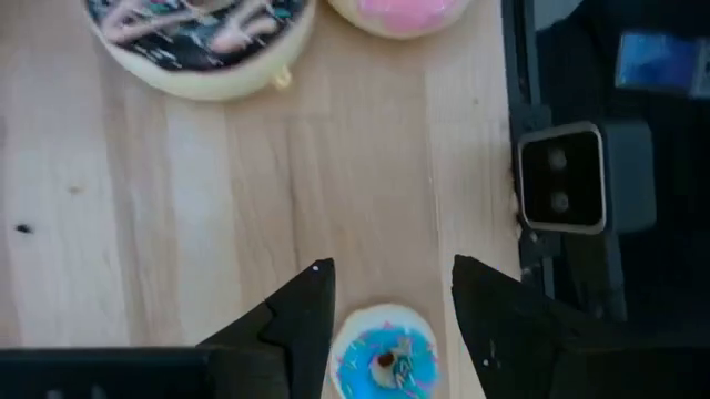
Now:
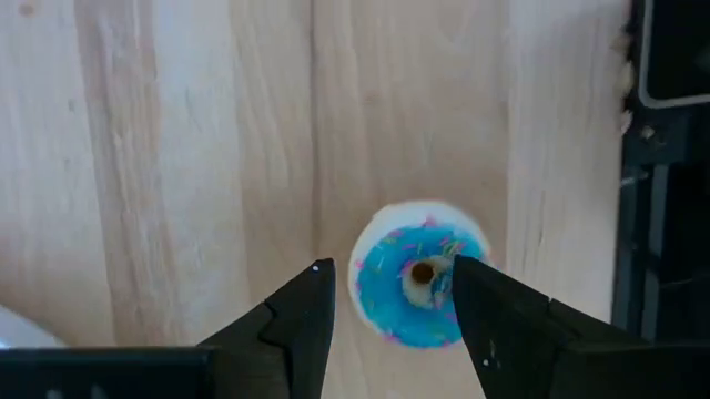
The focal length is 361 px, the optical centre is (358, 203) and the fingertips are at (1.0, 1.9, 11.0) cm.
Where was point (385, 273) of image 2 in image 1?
[358, 366]
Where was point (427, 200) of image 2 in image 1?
[385, 303]
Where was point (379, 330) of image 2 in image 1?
out of view
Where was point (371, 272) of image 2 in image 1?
[348, 367]
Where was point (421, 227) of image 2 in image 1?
[381, 330]
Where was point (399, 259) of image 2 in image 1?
[368, 355]
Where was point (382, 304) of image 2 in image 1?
[357, 389]
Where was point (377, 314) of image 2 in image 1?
[355, 397]
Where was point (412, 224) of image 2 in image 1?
[375, 327]
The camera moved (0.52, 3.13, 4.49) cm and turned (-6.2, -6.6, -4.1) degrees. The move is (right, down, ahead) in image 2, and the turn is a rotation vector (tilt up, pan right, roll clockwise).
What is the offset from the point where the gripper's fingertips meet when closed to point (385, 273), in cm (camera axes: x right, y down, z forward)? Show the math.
Same point in image 1: (358, 366)
Lens distortion: small
With the camera's turn undone = (358, 366) rotated by (6.2, 6.6, 4.1) degrees = (389, 323)
Parallax in y = 323 − 273 = 50 px
Pixels from centre = 323 − 203 = 120 px
Depth = (focal length × move down − pixels from centre × move ahead) ÷ parallax = (361 × 3.13 − 120 × 4.49) ÷ 50 = (1129.93 − 538.8) ÷ 50 = 591.13 ÷ 50 = 11.8 cm
Right of the camera = (x − centre x) × depth ÷ focal length = (385 − 358) × 11.8 ÷ 361 = 0.9 cm
Down from the camera = (y − centre y) × depth ÷ focal length = (273 − 203) × 11.8 ÷ 361 = 2.3 cm
Offset = (right, down, depth) − fingertips = (0.9, 2.3, 11.8) − (1.0, 1.9, 11.0) = (-0.1, 0.4, 0.8) cm
Would the fingertips close on that exact spot? maybe
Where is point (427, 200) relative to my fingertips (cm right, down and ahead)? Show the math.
Same point in image 1: (385, 303)
Lens distortion: small
With the camera's turn undone = (385, 303) rotated by (6.2, 6.6, 4.1) degrees = (420, 266)
Parallax in y = 266 − 200 = 66 px
Pixels from centre = 266 − 203 = 63 px
Depth = (focal length × move down − pixels from centre × move ahead) ÷ parallax = (361 × 3.13 − 63 × 4.49) ÷ 66 = (1129.93 − 282.87) ÷ 66 = 847.06 ÷ 66 = 12.8 cm
Right of the camera = (x − centre x) × depth ÷ focal length = (427 − 358) × 12.8 ÷ 361 = 2.4 cm
Down from the camera = (y − centre y) × depth ÷ focal length = (200 − 203) × 12.8 ÷ 361 = -0.1 cm
Offset = (right, down, depth) − fingertips = (2.4, -0.1, 12.8) − (1.0, 1.9, 11.0) = (1.4, -2.0, 1.8) cm
Would the fingertips close on that exact spot? no
